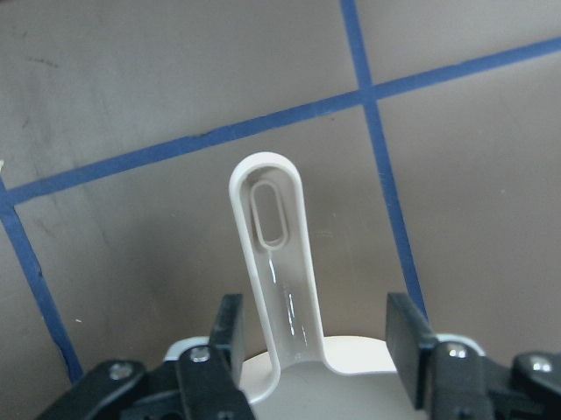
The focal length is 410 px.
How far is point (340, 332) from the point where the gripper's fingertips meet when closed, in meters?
0.144

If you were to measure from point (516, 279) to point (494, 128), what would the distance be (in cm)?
11.4

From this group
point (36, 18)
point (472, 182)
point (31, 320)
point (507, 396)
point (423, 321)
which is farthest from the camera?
point (472, 182)

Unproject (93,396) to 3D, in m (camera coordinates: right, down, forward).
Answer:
(-0.043, 0.041, 0.089)

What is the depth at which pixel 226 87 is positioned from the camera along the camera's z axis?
25.8 cm

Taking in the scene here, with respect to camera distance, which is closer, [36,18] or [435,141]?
[36,18]

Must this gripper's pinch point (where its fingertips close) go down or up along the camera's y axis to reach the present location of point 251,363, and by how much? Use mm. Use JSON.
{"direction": "down", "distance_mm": 67}

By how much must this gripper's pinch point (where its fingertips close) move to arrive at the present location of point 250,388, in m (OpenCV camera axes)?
(-0.035, 0.076, 0.101)

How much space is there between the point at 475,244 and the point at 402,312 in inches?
7.34

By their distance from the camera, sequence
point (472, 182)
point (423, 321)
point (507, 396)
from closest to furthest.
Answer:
point (507, 396), point (423, 321), point (472, 182)

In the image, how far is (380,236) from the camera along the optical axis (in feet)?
0.939

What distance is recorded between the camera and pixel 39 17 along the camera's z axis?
0.782 feet

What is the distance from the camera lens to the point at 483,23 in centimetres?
27.6

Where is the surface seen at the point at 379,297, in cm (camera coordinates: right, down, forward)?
(6.5, 6.3, 29.2)

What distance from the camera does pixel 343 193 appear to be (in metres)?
0.278

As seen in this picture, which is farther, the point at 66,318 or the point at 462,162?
the point at 462,162

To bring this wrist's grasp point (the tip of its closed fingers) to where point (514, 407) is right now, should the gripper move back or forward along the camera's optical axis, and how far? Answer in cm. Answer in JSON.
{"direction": "back", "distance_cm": 6.2}

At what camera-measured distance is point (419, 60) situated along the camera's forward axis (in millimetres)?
273

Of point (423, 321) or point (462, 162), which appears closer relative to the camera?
point (423, 321)

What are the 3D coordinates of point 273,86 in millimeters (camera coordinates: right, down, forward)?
(-9, -79, 262)

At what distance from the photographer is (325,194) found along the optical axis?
0.277 meters

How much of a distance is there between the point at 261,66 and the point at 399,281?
175 millimetres

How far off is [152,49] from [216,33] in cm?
4.0

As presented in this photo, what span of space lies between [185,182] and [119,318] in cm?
9.9

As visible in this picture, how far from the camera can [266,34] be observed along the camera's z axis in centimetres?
25.7

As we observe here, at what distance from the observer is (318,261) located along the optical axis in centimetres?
28.2

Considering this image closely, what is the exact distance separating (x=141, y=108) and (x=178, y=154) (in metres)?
0.036
